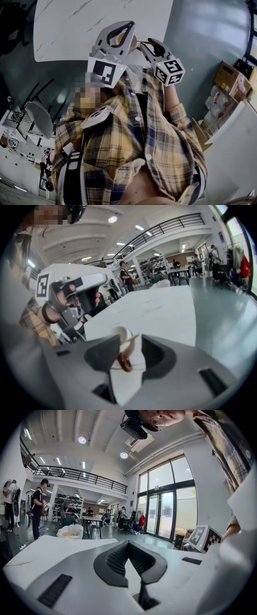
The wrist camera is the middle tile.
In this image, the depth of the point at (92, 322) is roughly 17.8 inches.
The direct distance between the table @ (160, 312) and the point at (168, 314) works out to 1.5 inches.
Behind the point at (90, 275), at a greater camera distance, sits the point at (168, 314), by 4.9 inches.
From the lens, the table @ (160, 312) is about 10.5 inches away.
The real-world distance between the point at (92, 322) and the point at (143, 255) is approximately 212.2 inches.
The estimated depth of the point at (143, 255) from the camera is 148.6 inches.
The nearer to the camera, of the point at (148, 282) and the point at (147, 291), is the point at (147, 291).
